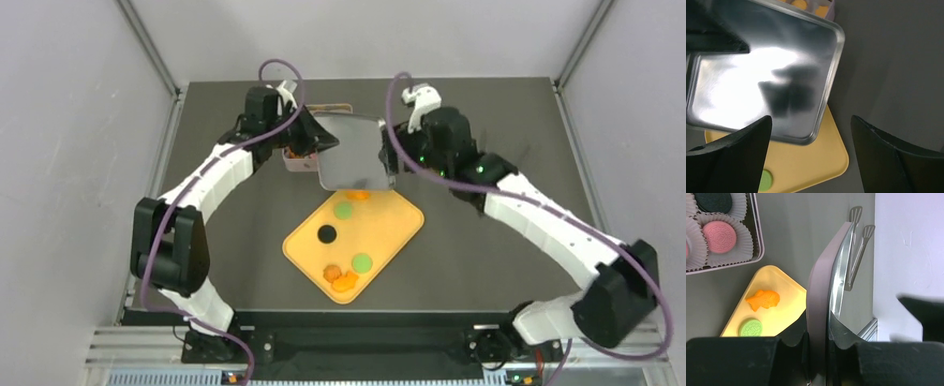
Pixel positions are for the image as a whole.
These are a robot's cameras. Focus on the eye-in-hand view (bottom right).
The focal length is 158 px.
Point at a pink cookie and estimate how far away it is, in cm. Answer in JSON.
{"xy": [720, 236], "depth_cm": 21.1}
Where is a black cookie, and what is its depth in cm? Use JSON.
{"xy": [712, 201], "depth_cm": 20.4}
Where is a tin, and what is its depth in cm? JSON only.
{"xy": [756, 233], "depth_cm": 22.9}
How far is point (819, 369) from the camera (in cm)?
8.8
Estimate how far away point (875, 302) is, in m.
0.83
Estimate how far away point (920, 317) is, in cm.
26.8
